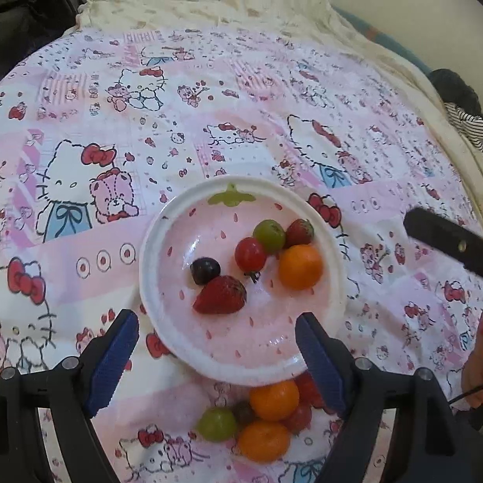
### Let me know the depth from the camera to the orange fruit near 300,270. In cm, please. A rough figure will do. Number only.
21

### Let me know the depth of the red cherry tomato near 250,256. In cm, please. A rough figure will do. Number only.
21

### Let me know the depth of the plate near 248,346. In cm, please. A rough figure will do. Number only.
20

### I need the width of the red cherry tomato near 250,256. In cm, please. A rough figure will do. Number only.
3

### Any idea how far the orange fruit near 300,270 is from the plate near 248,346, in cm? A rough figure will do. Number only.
8

